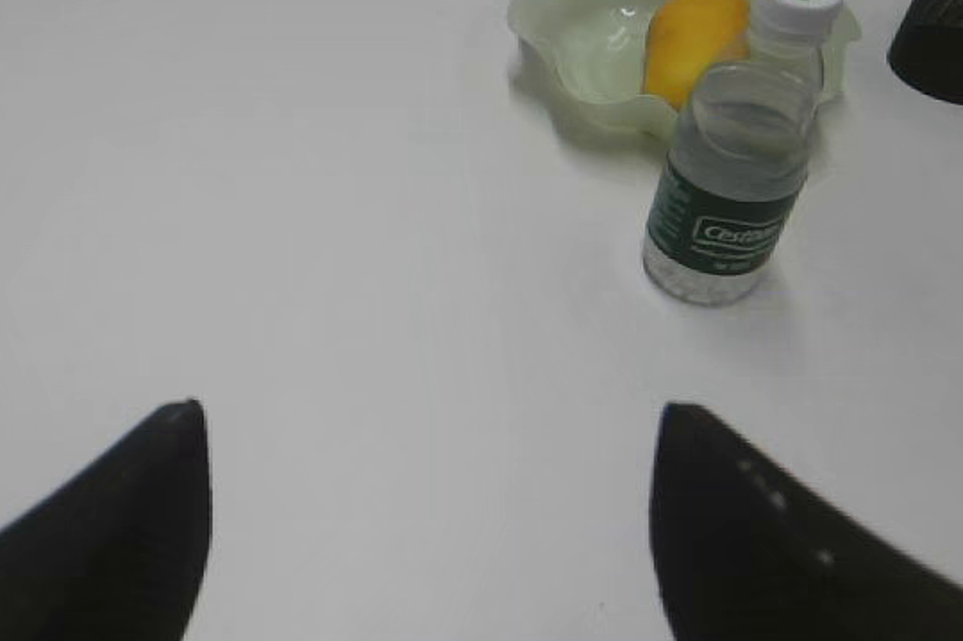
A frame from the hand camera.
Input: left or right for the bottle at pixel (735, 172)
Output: Measured against the claw, the bottle at pixel (735, 172) lies right.
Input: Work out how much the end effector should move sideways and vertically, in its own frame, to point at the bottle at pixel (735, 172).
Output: To center the bottle at pixel (735, 172) on the tool axis, the gripper moves 138 mm to the right and 37 mm down.
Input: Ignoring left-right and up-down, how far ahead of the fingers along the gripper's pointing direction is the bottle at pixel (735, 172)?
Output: Along the gripper's pointing direction, the bottle at pixel (735, 172) lies ahead of the fingertips by 268 mm.
